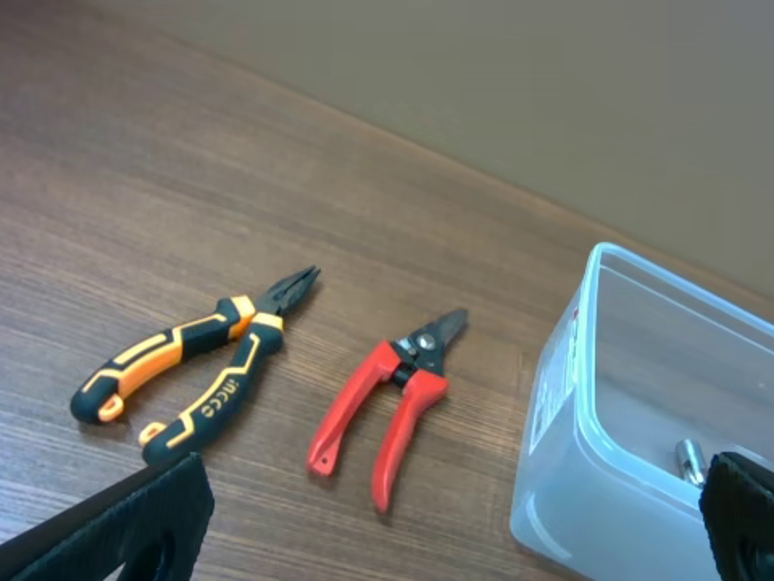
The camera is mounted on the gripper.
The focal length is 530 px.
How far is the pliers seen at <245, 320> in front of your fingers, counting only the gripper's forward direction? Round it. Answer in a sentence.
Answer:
Moving straight along its axis, the tool tip reaches the level of the pliers seen at <245, 320> after 0.18 m.
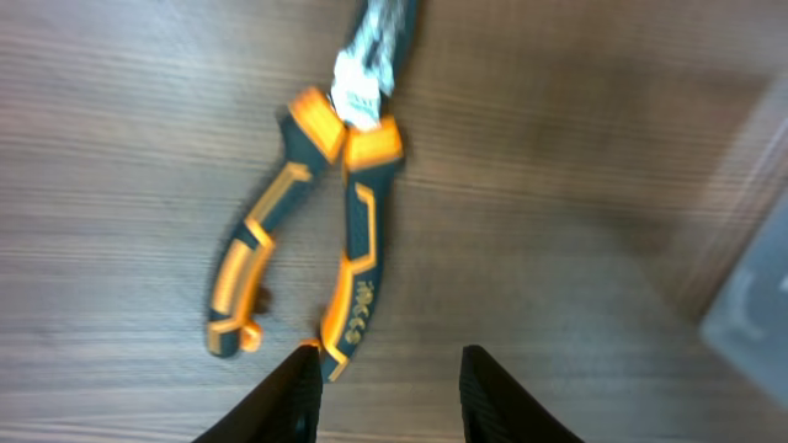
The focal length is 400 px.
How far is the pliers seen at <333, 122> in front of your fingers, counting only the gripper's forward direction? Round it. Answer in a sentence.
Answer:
Moving straight along its axis, the tool tip reaches the level of the pliers seen at <333, 122> after 0.06 m.
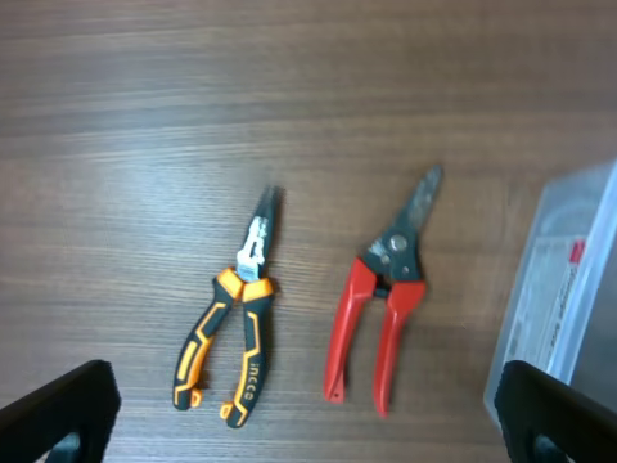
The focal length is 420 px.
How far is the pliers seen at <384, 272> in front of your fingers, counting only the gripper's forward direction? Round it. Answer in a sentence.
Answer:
Moving straight along its axis, the tool tip reaches the level of the pliers seen at <384, 272> after 0.17 m.
